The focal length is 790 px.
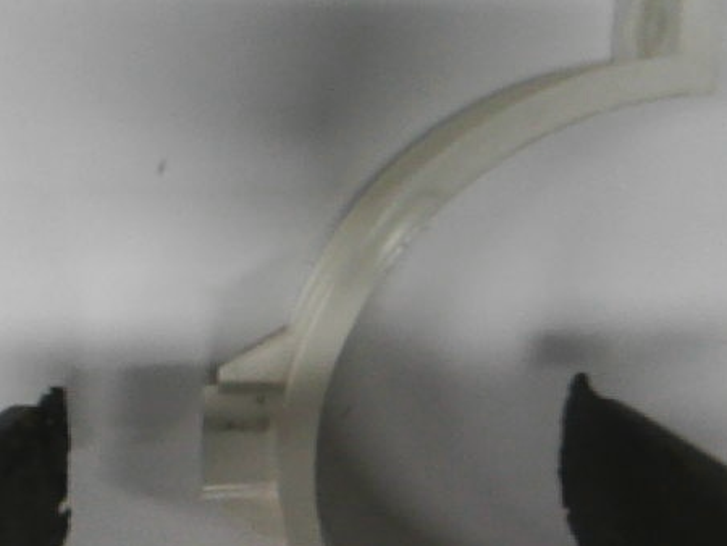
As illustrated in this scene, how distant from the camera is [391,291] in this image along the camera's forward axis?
133mm

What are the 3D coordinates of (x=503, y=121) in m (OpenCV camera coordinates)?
(0.020, -0.021, 0.113)

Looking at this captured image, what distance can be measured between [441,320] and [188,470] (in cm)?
5.0

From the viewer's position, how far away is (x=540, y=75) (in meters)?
0.13

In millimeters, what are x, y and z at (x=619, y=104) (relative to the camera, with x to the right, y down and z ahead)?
(35, -23, 114)

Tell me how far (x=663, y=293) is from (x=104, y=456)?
100 millimetres

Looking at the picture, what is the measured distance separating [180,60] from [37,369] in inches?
2.13

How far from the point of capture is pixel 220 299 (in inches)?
5.04

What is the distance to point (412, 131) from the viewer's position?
129 mm

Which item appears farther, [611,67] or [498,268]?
[498,268]

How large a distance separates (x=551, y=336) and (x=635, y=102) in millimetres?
43

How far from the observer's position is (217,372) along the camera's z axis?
130mm

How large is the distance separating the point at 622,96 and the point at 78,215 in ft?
0.27

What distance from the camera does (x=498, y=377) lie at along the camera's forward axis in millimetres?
139

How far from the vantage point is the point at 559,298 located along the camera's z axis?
0.455 feet

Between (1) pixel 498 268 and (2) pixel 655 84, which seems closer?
(2) pixel 655 84

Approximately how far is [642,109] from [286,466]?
0.08 m

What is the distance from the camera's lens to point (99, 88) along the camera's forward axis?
118 mm

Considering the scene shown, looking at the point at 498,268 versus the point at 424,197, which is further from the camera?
the point at 498,268

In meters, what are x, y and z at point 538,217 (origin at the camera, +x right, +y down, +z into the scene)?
(0.029, -0.009, 0.135)

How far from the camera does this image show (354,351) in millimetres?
133
